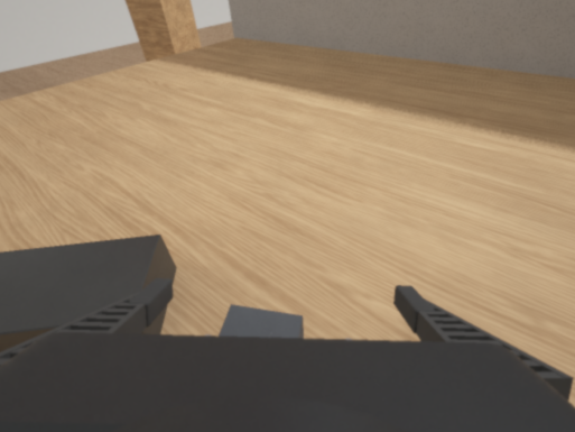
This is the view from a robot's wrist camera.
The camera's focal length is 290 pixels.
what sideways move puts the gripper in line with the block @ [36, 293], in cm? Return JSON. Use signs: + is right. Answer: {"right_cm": -13.6}
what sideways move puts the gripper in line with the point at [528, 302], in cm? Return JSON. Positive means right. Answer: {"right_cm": 15.1}
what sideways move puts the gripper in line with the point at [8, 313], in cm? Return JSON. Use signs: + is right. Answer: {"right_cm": -14.2}
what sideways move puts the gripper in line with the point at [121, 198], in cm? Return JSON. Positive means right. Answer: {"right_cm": -16.2}
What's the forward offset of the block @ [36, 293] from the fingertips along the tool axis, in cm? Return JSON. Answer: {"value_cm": 2.0}
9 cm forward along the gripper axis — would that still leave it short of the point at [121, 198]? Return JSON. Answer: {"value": true}
